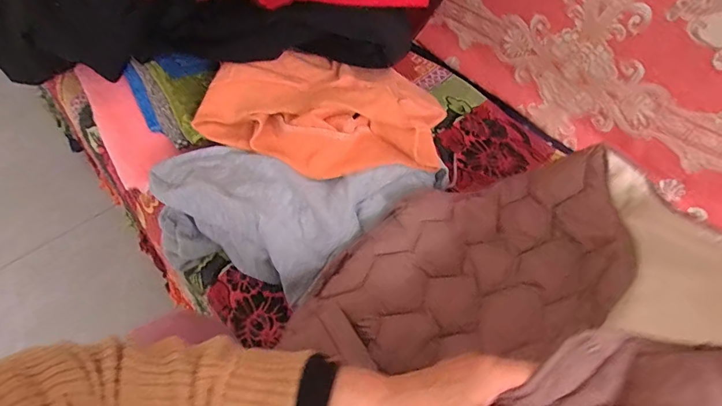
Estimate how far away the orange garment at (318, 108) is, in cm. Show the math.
Opposite edges: (190, 123), (442, 164)
True size ≈ 30.6 cm
Size in pixels = √((442 − 190)² + (164 − 123)²) = 255 px
Focal length ≈ 440 px
Depth = focal length × true size / size in pixels = 440 × 30.6 / 255 = 52.8 cm
